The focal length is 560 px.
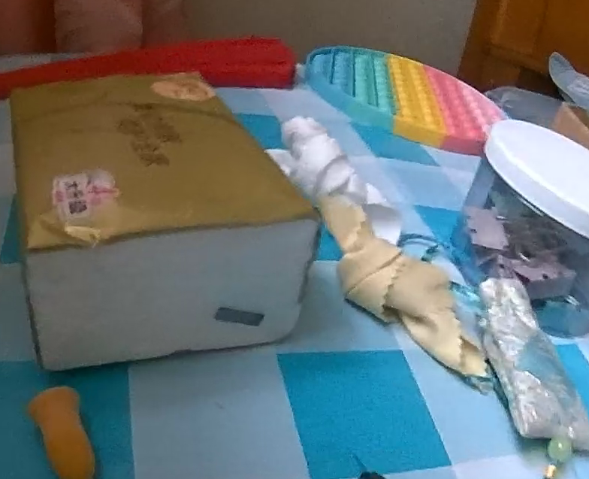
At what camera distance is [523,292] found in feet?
0.754

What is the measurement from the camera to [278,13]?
111.1 cm

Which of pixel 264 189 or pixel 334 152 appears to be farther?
pixel 334 152

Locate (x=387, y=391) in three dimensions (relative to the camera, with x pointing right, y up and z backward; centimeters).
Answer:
(3.6, -5.5, -20.2)

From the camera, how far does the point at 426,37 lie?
3.981 ft

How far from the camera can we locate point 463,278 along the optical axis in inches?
10.84

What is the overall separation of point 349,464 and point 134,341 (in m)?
0.082

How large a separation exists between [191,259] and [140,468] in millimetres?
66

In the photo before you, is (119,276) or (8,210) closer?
(119,276)

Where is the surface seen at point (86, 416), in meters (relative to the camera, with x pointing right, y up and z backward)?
(-0.066, -0.056, -0.163)

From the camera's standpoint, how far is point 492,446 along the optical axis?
0.628 ft

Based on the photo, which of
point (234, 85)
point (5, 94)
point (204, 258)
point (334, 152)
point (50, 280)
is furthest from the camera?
point (234, 85)

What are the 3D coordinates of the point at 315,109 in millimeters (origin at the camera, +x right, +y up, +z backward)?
(18, 99, -419)

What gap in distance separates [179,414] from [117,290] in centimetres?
4.6

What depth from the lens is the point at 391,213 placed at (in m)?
0.283

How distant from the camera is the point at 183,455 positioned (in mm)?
161

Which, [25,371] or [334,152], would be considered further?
[334,152]

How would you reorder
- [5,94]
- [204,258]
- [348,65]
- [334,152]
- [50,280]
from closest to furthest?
[50,280] → [204,258] → [334,152] → [5,94] → [348,65]

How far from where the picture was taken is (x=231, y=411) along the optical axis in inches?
7.02

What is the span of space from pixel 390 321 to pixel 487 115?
0.332m

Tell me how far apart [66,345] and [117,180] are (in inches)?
2.16

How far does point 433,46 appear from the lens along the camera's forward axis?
1.234 metres

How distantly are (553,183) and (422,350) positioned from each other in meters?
0.096
